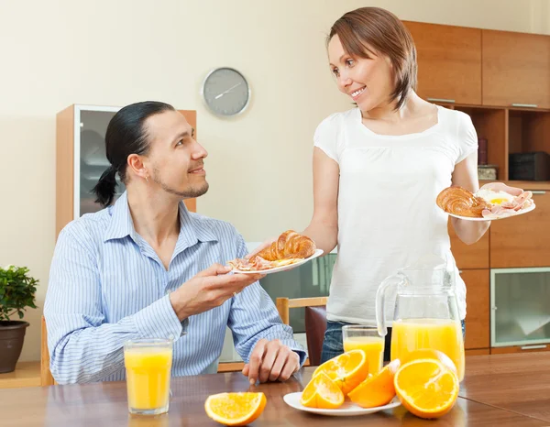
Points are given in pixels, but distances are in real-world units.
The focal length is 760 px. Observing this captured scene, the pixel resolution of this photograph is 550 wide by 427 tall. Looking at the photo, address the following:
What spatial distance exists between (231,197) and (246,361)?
2.52m

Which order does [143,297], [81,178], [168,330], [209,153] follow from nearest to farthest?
[168,330] → [143,297] → [81,178] → [209,153]

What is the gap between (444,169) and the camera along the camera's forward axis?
1.86 m

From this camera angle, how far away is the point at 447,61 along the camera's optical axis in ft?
14.1

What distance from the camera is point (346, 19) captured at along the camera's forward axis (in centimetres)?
192

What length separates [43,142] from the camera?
388cm

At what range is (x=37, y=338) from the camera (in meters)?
3.85

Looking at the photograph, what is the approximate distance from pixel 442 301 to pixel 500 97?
11.2ft

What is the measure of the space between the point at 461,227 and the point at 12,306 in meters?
2.24

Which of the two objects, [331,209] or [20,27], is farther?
[20,27]

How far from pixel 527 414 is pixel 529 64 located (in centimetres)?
377

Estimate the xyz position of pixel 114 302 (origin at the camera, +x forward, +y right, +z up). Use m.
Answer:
(1.77, -0.38, -0.21)

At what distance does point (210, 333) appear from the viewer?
181 centimetres

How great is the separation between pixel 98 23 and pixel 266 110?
1.04m

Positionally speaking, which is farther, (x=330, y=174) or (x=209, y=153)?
(x=209, y=153)

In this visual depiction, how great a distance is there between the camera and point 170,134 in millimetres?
1972

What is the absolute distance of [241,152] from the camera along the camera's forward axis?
430cm

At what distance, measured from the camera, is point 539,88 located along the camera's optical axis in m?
4.56

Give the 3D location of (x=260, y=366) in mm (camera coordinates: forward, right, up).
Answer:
(1426, -27, -289)

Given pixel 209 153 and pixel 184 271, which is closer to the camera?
pixel 184 271

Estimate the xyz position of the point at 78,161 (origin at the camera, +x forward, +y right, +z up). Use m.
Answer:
(3.54, -0.92, 0.24)

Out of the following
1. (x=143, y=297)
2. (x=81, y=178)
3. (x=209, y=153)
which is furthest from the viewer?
(x=209, y=153)

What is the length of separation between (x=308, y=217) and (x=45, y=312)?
9.37ft
